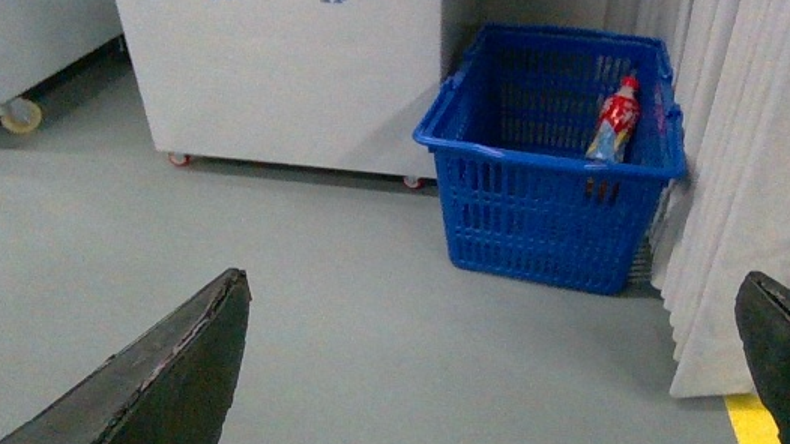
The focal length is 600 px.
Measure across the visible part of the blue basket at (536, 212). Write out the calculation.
Actual span ≈ 30.7 cm
Opposite edges: (415, 134), (682, 174)
Span in the image = √((682 − 415)² + (174 − 134)²) = 270 px
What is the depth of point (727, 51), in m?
0.584
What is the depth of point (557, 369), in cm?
72.6
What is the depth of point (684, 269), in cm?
67.8
